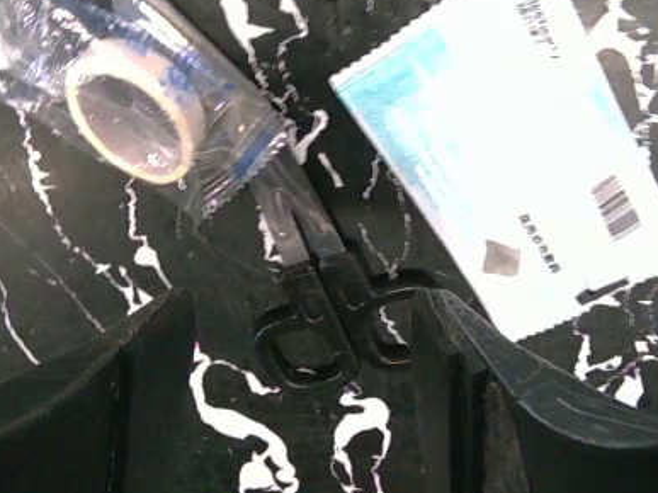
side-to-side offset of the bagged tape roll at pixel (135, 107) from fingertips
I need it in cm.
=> left by 4.1 cm
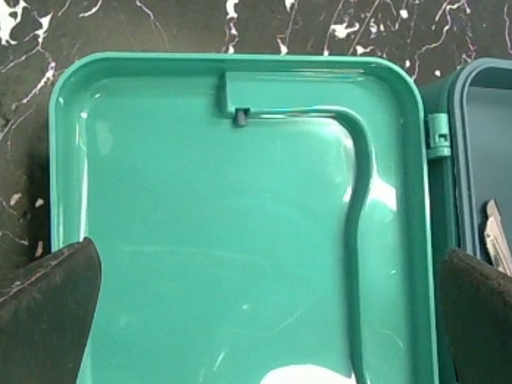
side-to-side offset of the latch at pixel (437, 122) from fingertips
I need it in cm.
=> right by 7.2 cm
